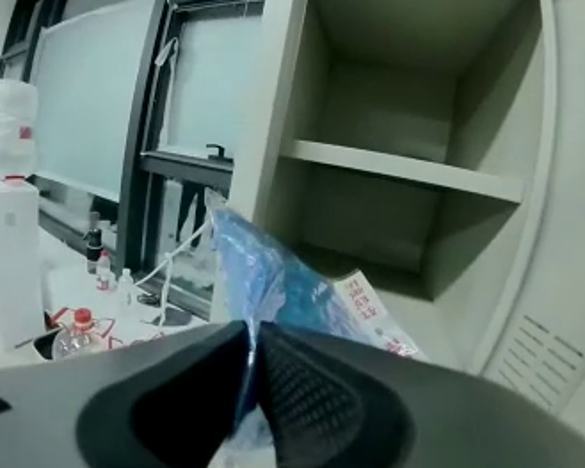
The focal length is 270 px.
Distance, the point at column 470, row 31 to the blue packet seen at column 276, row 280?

I get 0.454 m.

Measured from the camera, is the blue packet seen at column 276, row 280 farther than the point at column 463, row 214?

No

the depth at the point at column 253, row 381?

The camera is 0.111 m from the point at column 253, row 381.

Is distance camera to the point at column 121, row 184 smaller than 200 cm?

Yes

